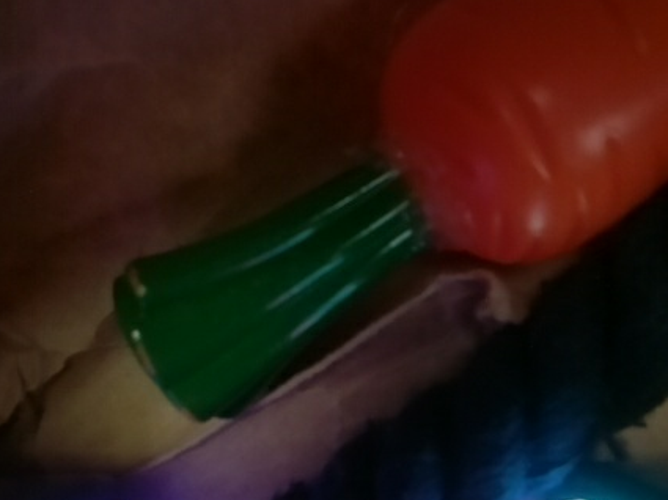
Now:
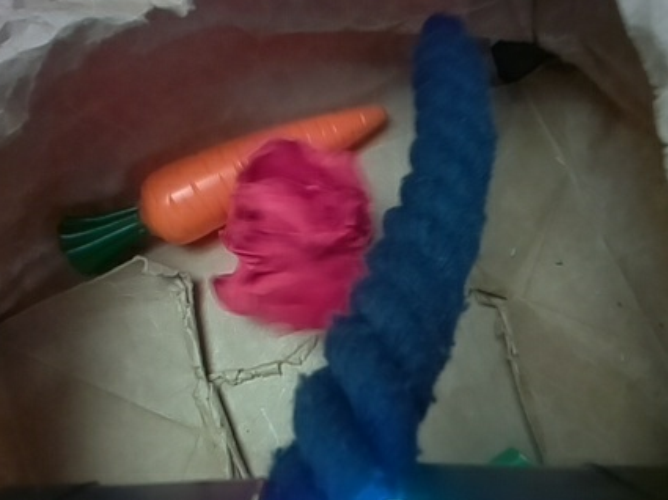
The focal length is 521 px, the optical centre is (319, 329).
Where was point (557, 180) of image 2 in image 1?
out of view
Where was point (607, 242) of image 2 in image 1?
out of view
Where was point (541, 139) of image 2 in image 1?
out of view
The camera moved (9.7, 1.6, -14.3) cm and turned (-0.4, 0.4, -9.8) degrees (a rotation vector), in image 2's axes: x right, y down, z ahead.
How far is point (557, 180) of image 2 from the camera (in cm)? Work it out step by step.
Match in image 1: out of view, so can't triangulate
Depth by eye ~ 18.9 cm
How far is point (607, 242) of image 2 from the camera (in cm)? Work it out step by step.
Match in image 1: out of view, so can't triangulate
Depth by eye ~ 18.7 cm
